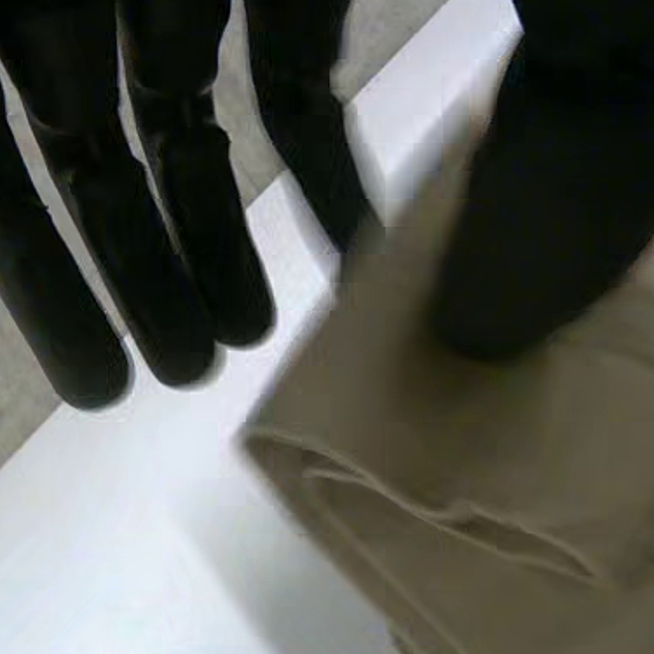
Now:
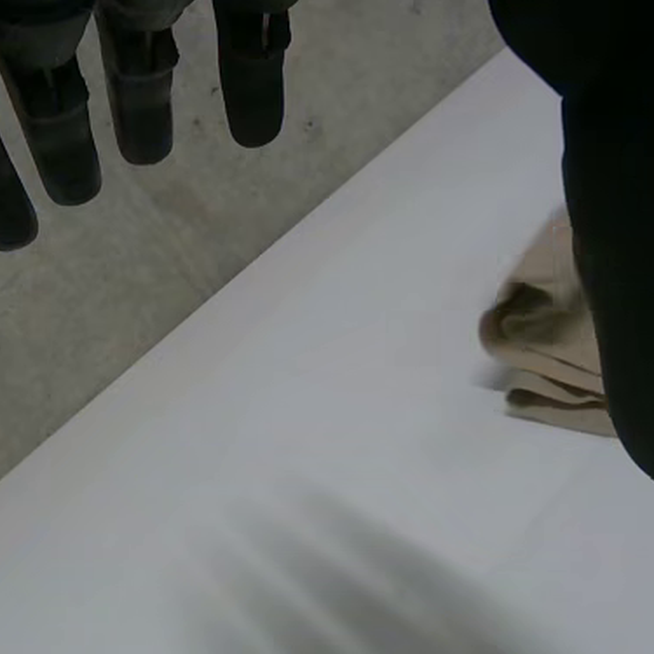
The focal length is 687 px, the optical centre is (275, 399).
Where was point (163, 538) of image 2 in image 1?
[241, 529]
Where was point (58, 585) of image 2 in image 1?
[84, 609]
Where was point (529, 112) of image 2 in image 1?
out of view
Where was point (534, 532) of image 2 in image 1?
out of view
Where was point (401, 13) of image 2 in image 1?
out of view
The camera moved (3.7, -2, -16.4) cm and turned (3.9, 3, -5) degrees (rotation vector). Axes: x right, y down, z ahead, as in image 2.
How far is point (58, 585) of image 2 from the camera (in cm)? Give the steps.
Match in image 1: (84, 609)
Lens distortion: small
Corrected for the turn = (84, 609) rotated by (-3.9, -3, 5) degrees = (19, 645)
Parallax in y = 645 − 585 = 60 px
Pixels from centre = 645 − 399 = 246 px
Depth = (focal length × move down − pixels from centre × move ahead) / parallax = (687 × (-2) − 246 × (-16.4)) / 60 = (-1374 − (-4034.4)) / 60 = 2660.4 / 60 = 44.3 cm
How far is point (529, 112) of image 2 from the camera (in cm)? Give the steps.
Match in image 1: out of view, so can't triangulate
Estimated depth ≈ 61.0 cm
